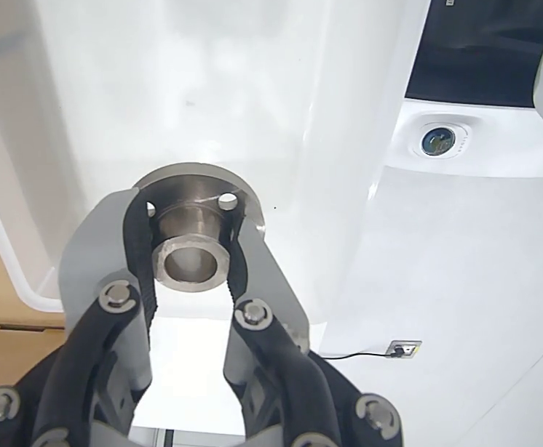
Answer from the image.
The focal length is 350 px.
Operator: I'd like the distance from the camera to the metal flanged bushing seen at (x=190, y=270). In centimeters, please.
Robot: 13.3 centimeters from the camera.
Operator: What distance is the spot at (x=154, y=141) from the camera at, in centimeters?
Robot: About 23.8 centimeters.
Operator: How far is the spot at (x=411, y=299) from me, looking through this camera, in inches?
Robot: Close to 56.5 inches.
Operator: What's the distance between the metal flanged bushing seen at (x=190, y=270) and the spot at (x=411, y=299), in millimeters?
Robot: Best guess: 1437 millimeters.
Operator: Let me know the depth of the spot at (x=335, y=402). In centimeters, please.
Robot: Somewhere near 8.2 centimeters.
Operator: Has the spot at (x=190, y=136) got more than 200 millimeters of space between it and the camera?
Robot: Yep.
